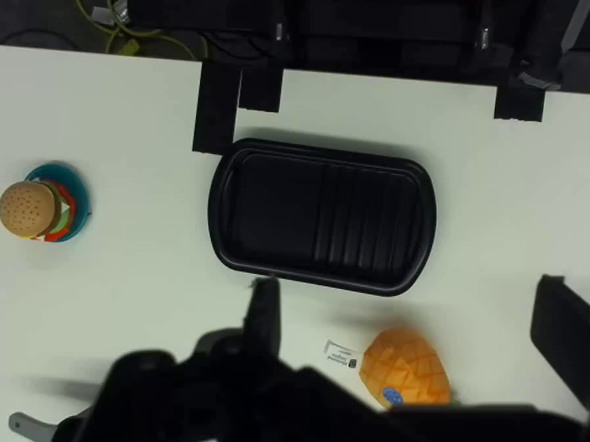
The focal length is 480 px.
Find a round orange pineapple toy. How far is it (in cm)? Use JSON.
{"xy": [402, 370], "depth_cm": 47.2}
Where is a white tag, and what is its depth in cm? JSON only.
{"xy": [340, 354], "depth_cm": 58.2}
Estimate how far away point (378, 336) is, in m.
0.527
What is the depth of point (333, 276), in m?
0.549
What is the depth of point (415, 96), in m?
0.544
